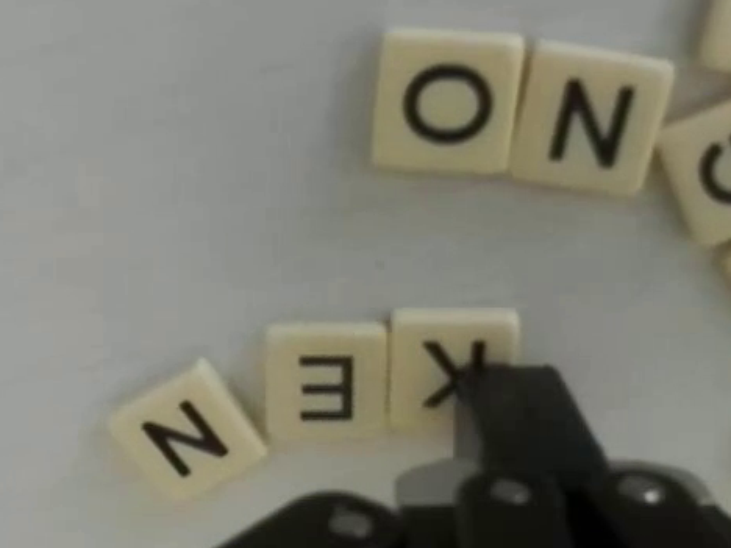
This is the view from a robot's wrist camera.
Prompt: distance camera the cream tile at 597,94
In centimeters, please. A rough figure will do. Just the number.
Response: 15

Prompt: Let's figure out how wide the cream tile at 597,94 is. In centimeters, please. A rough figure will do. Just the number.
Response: 2

